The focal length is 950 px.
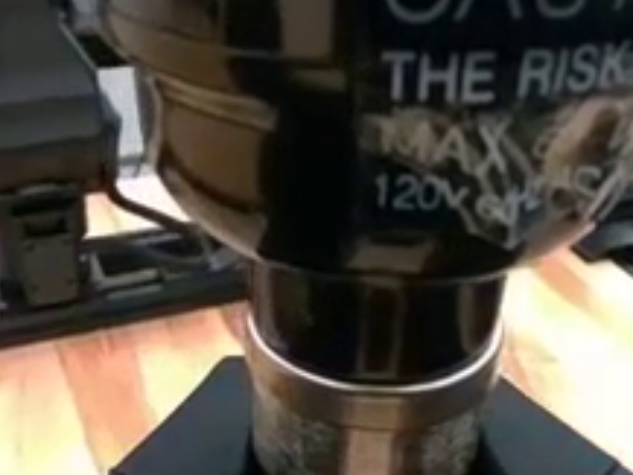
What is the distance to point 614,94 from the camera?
0.199 ft

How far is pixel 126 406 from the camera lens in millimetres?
392

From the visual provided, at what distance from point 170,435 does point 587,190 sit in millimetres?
39

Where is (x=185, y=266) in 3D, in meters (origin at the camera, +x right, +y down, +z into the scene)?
(-0.064, 0.014, 0.451)

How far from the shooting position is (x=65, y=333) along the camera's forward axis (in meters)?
0.421

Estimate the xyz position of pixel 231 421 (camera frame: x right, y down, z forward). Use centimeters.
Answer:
(-0.8, 1.6, 8.3)

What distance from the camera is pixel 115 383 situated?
0.402m

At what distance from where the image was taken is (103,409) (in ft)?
1.276

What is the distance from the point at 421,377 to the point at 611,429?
358 millimetres

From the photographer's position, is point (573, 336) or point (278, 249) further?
point (573, 336)

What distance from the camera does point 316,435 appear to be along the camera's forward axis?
0.246 feet

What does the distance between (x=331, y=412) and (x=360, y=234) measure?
17 mm

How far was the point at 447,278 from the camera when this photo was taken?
0.218 ft

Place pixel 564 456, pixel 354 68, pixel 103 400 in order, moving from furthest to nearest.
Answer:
1. pixel 103 400
2. pixel 564 456
3. pixel 354 68

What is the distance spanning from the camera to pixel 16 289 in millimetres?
421

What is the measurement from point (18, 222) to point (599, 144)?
36.6 cm

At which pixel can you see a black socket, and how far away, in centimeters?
(374, 18), 5.5 centimeters

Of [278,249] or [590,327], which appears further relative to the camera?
[590,327]
